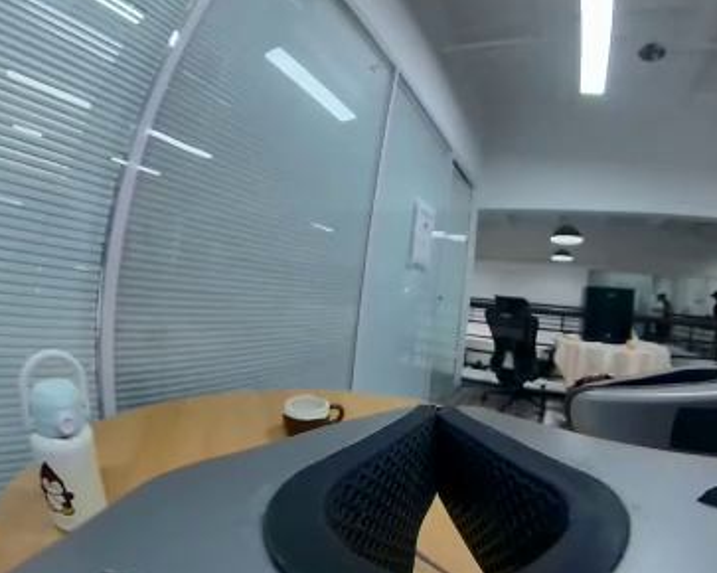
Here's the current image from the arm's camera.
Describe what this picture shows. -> A wrist or gripper camera looks over dark gripper fingers at a round wooden table with a cup and a white bottle, beside a glass partition in an office-like space with a black chair in the background.
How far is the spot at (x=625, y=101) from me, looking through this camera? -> 217cm.
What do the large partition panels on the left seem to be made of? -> They seem to be made of glass.
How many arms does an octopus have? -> An octopus has eight arms.
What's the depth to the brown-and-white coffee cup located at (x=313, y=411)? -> 63cm.
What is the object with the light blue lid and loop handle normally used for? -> Carrying and drinking liquids
